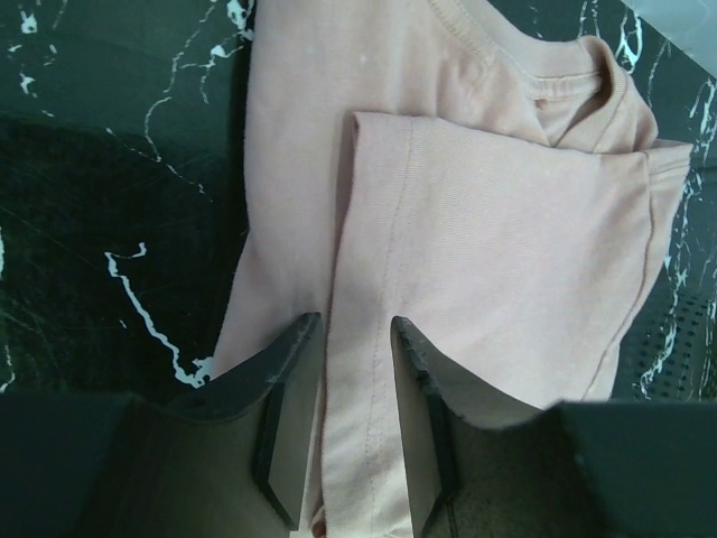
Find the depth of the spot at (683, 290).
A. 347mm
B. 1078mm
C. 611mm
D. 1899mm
A

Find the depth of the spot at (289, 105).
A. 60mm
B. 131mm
B

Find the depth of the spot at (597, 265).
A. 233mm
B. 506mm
A

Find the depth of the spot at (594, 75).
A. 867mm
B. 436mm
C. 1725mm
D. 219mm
D

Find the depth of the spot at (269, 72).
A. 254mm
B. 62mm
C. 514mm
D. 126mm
D

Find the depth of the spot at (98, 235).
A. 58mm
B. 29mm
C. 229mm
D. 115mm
D

